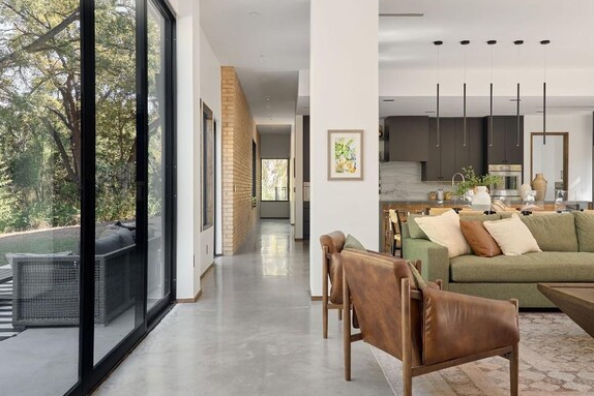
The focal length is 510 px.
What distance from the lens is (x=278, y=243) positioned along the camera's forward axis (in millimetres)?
10609

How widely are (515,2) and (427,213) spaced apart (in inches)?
115

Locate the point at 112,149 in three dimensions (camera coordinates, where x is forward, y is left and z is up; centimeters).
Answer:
(340, 123, 32)

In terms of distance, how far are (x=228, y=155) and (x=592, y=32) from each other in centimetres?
561

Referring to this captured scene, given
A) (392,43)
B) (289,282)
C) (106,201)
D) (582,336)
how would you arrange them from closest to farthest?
1. (106,201)
2. (582,336)
3. (289,282)
4. (392,43)

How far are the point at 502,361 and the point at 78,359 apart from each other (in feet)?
8.57

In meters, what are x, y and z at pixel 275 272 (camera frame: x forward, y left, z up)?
(6.98, 0.29, -1.02)

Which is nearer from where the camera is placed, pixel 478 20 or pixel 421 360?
pixel 421 360

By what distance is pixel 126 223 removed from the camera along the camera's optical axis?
3.70 metres

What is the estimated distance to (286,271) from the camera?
7.07m

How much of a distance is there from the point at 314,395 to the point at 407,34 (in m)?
5.55

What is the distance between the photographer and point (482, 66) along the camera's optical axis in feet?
28.9

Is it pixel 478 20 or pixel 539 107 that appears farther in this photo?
pixel 539 107

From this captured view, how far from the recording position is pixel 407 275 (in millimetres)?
2471

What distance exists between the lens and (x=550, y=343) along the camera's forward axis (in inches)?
149

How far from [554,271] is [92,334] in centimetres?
394

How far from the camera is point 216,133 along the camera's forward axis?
8.29 metres

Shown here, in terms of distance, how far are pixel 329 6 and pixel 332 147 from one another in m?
1.45

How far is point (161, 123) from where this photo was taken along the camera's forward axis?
4.84 meters

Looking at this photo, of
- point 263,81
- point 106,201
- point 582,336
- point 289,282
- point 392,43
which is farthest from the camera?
point 263,81

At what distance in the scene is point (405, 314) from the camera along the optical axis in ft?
8.11

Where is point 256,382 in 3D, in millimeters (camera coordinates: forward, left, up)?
(3013, 243, -1097)

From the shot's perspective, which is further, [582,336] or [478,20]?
[478,20]
